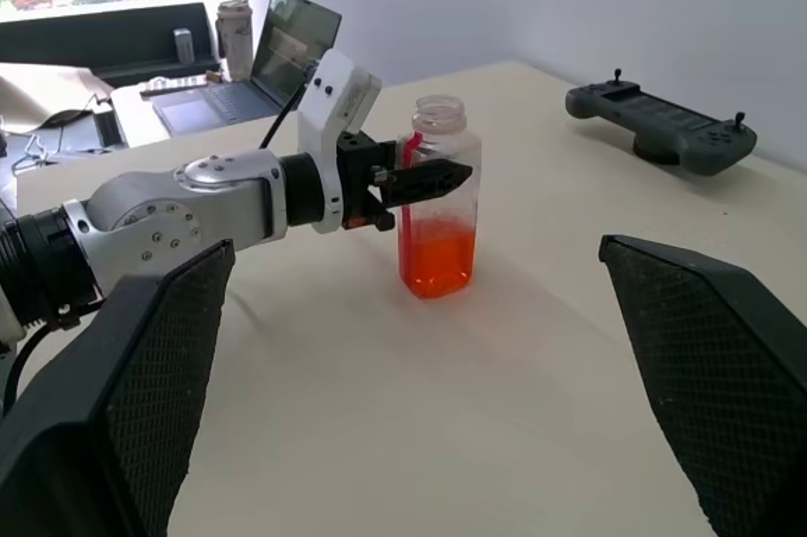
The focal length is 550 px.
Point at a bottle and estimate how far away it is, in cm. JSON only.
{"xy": [436, 230], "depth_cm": 40.8}
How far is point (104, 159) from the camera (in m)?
0.678
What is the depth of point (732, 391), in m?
0.068
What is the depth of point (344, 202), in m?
0.380
